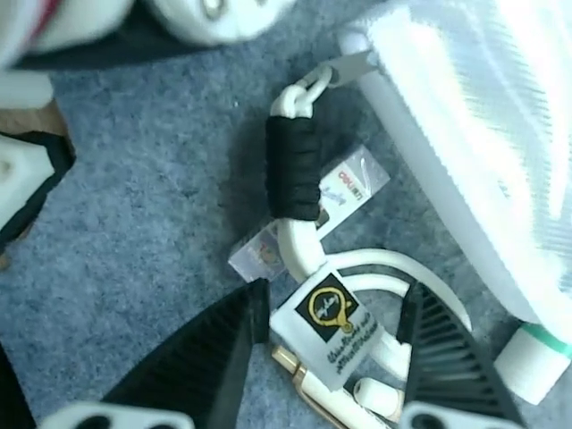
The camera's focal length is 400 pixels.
(1) Estimate the distance from the camera to the printed tag near (333, 329). I need it in centimeters. Number only.
Solution: 11.9
(2) Can you tell me which is farther away, the surface at (295, 97) or the surface at (475, 373)?
Solution: surface at (295, 97)
(3) Give me the range from the camera to the surface at (255, 157). I need it in centimeters. Number only.
Solution: 14.8
(4) Which one's further back, the surface at (433, 232) or the surface at (277, 227)?
Solution: surface at (433, 232)
(5) What distance is the surface at (431, 21) from the camera at in centimeters? Number only.
Solution: 11.2
(6) In the actual world, the surface at (295, 97) is how far from the printed tag near (333, 329) in centimeters? Number only.
Solution: 7.2
(7) Estimate how far from the lens the surface at (494, 233) is. I need it in centimeters. Number only.
Solution: 11.9
